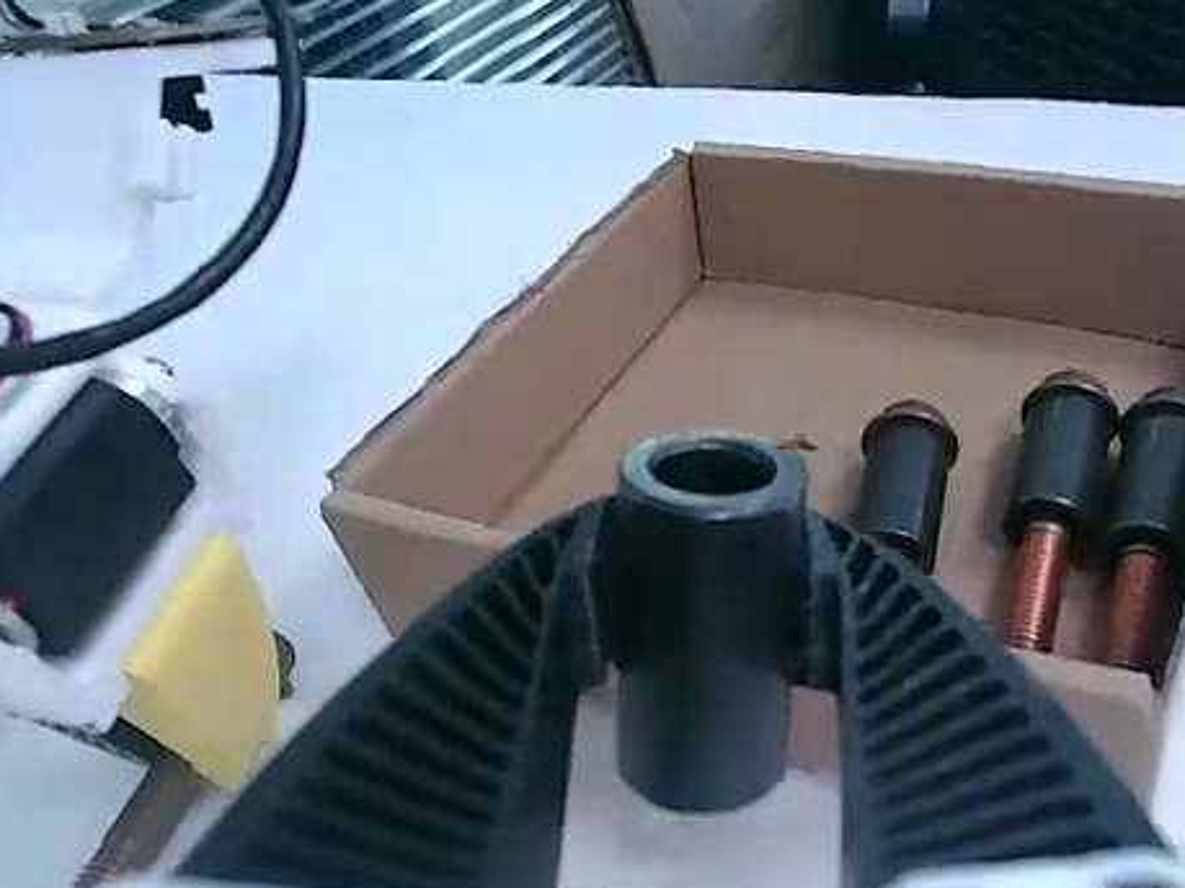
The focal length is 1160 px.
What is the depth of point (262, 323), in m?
0.402
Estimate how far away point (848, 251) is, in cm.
31.1
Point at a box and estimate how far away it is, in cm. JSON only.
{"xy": [558, 440], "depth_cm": 27.4}
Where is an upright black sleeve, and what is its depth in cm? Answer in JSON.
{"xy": [706, 656], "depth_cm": 11.6}
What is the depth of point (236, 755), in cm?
17.9
